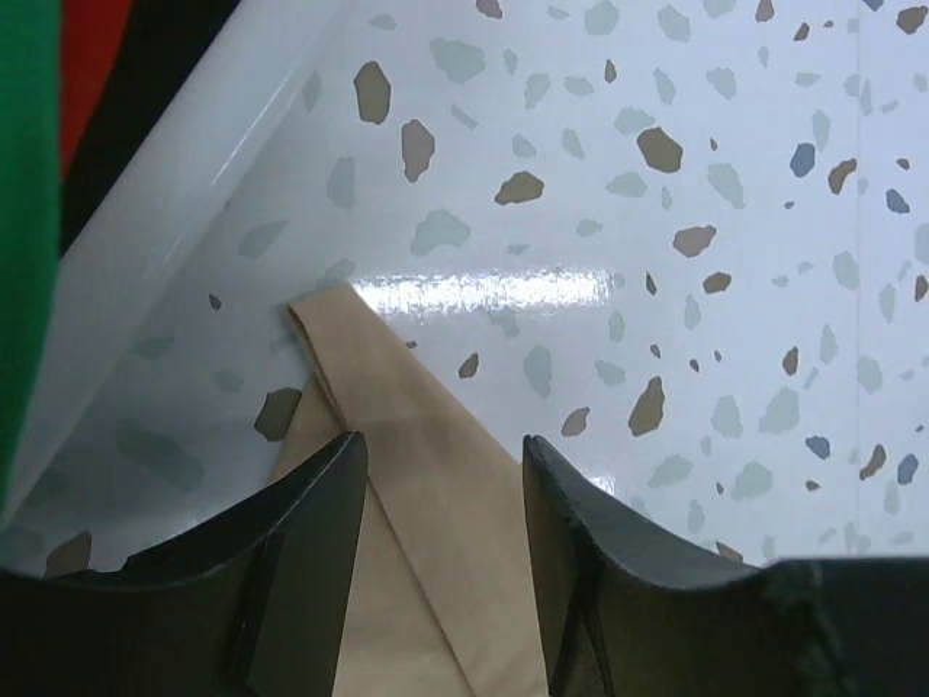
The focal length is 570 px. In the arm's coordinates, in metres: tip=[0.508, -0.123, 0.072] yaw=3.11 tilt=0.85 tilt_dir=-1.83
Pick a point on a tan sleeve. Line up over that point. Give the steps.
Tan sleeve: pixel (423, 437)
Spot straight below the gripper: (412, 420)
Offset right in the image ≈ 0.004 m
Offset up in the image ≈ -0.006 m
Image right, in the arm's axes = (cos(yaw), sin(yaw)) = (cos(3.11), sin(3.11)) = (-1.000, 0.032)
Image up, in the arm's axes = (-sin(yaw), cos(yaw)) = (-0.032, -1.000)
Move = offset right × image right + offset up × image up = 0.004 × (-1.000, 0.032) + (-0.006) × (-0.032, -1.000) = (-0.004, 0.006) m
Target = tip + move = (0.508, -0.123) + (-0.004, 0.006) = (0.504, -0.117) m
Distance to move = √((-0.004)² + 0.006²) = 0.007 m
Lined up before the move (within 0.02 m)? 0.007 < 0.02, so yes
